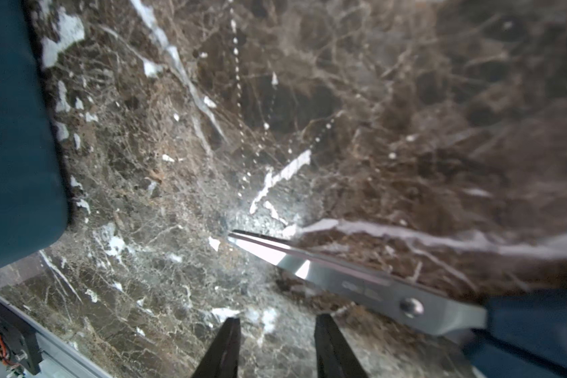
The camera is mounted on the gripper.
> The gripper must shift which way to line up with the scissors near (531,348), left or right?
Should be right.
